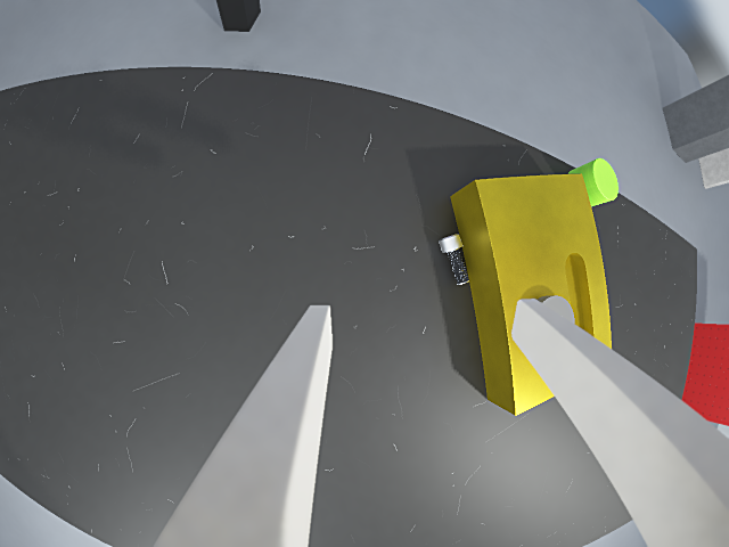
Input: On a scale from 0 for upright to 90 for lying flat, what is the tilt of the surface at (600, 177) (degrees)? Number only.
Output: 89
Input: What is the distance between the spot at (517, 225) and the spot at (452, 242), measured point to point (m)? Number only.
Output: 0.056
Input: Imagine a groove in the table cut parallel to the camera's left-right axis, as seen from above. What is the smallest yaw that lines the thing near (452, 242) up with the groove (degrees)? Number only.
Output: 71
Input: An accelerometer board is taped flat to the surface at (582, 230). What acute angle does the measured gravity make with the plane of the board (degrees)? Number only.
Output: 90
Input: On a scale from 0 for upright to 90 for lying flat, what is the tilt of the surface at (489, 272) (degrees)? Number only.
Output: 0
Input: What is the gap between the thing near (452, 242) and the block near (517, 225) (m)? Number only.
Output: 0.005
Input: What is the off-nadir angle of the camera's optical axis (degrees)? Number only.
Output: 10
